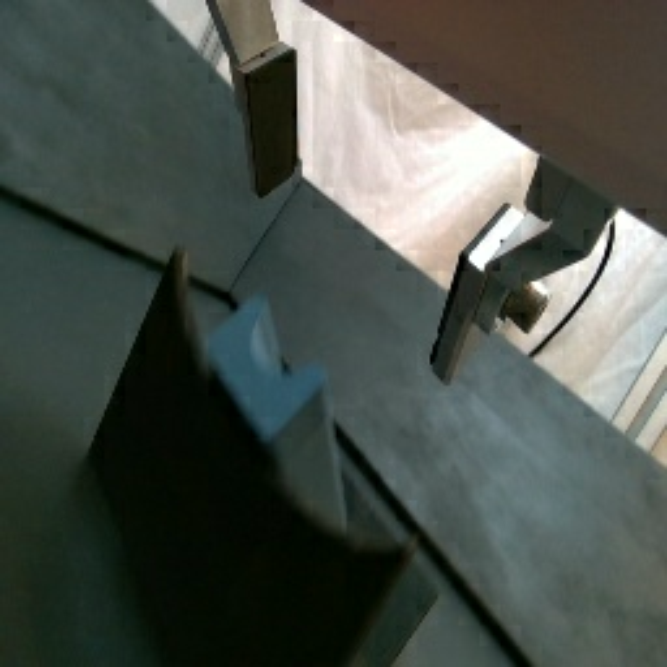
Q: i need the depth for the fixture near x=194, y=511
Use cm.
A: 13.3 cm
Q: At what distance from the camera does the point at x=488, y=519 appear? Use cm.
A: 31.8 cm
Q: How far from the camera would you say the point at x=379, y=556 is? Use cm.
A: 9.9 cm
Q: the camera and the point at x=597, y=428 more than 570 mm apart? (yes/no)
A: no
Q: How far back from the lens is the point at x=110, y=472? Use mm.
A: 159 mm
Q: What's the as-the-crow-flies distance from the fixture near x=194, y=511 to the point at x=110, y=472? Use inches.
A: 1.9 in
